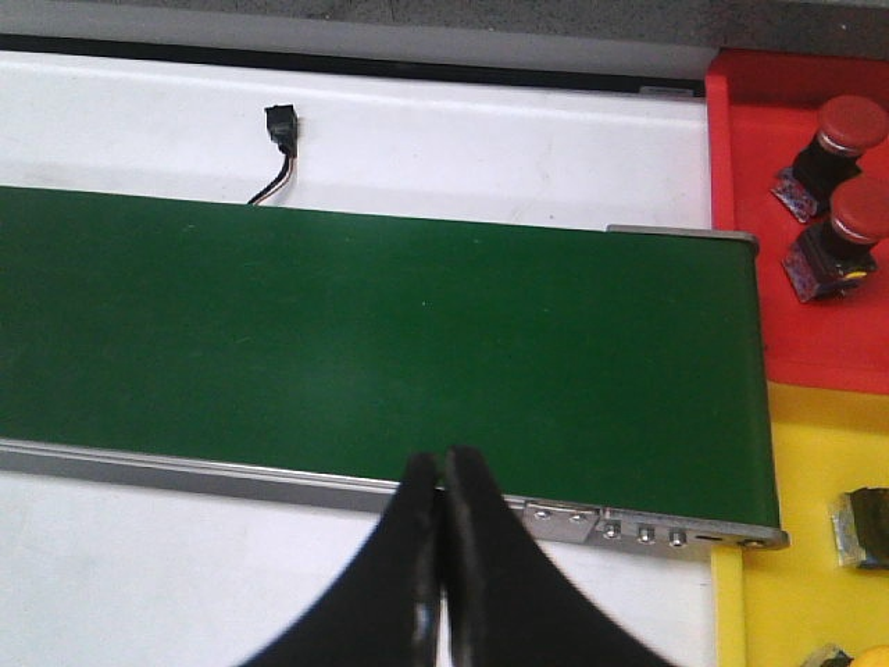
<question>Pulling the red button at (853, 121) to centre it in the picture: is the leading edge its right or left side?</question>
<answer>Left.</answer>
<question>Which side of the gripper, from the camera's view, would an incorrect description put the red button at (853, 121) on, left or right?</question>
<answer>Left.</answer>
